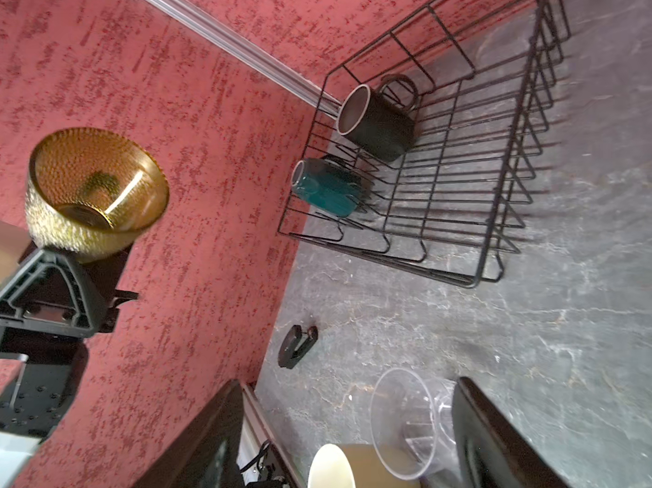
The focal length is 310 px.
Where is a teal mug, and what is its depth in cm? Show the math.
Position in the image: (326, 187)
Endpoints: (318, 207), (338, 165)
Size in pixels = √((338 - 318)² + (207 - 165)²) = 47 px
Actual size ≈ 8.0 cm
Depth = focal length × actual size / size in pixels = 310 × 8.0 / 47 = 52.8 cm
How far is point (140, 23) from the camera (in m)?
0.65
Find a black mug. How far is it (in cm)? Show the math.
Position in the image: (376, 123)
Endpoints: (352, 91), (414, 132)
Size in pixels = √((414 - 352)² + (132 - 91)²) = 74 px
Actual size ≈ 11.6 cm
Depth = focal length × actual size / size in pixels = 310 × 11.6 / 74 = 48.6 cm
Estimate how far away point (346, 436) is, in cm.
46.0
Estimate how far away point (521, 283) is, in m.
0.33
